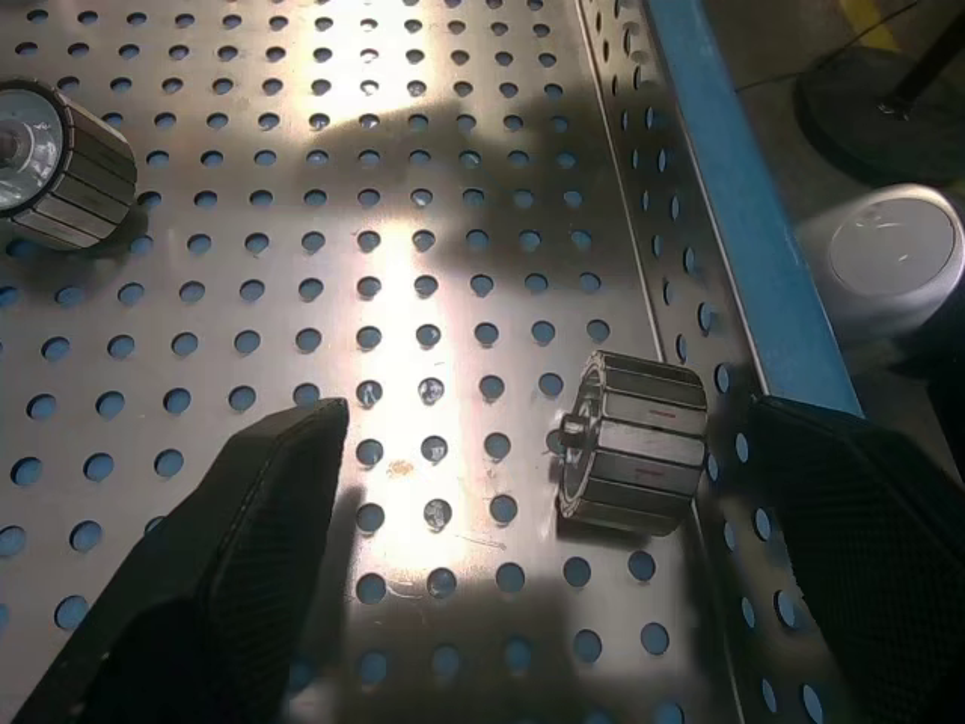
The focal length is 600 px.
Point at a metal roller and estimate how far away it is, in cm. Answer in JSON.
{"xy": [631, 436], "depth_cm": 11.1}
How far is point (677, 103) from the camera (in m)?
0.151
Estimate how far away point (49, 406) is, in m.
0.140
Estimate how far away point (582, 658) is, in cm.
12.5
